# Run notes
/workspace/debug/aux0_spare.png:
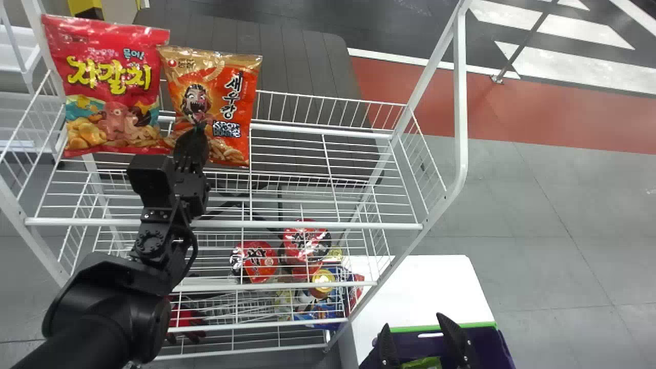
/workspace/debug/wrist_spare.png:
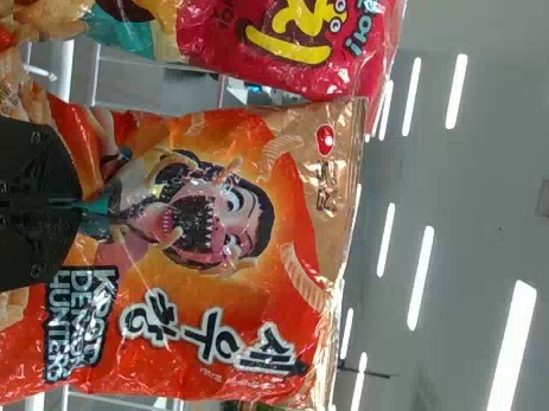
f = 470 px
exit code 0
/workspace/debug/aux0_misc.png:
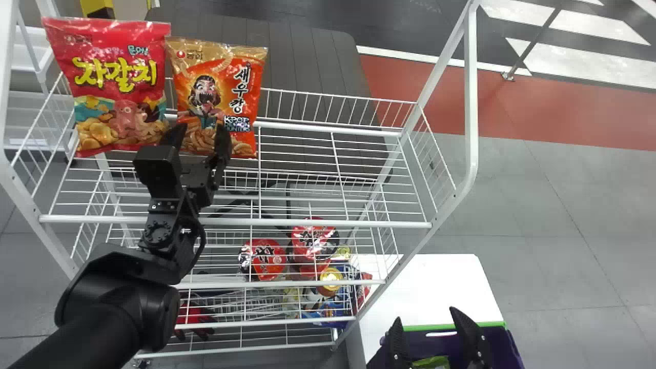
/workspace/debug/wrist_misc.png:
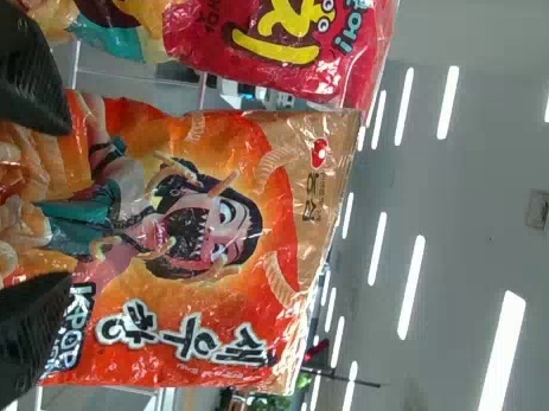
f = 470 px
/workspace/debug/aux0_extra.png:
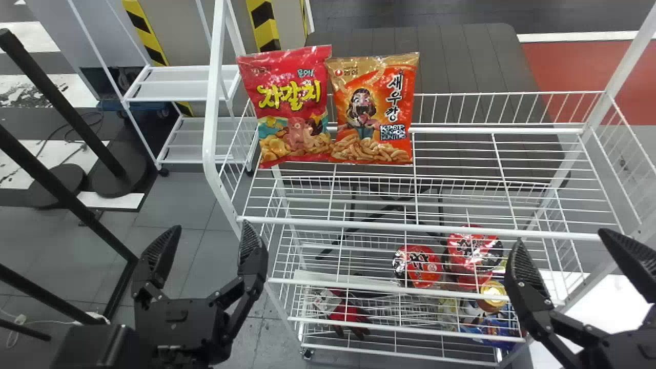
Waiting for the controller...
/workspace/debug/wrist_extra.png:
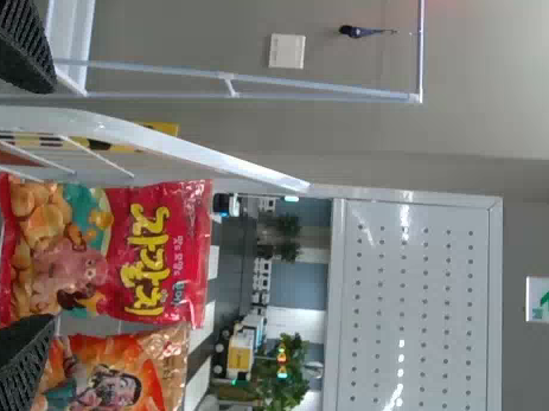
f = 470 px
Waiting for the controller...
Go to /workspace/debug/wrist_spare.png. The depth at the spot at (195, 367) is 21.8 cm.
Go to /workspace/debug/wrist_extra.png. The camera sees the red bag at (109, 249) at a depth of 47.7 cm.
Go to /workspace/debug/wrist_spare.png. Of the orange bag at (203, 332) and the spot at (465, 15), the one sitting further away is the spot at (465, 15).
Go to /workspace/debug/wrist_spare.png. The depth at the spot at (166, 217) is 18.7 cm.
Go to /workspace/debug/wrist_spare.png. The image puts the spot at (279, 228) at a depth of 21.1 cm.
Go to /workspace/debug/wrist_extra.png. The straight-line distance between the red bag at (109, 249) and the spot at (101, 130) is 19.2 cm.
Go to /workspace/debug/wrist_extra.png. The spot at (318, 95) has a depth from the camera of 147.9 cm.
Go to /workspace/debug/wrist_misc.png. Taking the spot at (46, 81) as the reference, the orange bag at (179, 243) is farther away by 6.2 cm.
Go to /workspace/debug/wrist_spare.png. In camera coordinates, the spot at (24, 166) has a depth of 14.4 cm.
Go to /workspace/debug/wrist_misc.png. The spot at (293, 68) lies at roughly 21.5 cm from the camera.
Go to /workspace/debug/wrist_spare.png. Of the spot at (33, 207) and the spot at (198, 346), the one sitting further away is the spot at (198, 346).
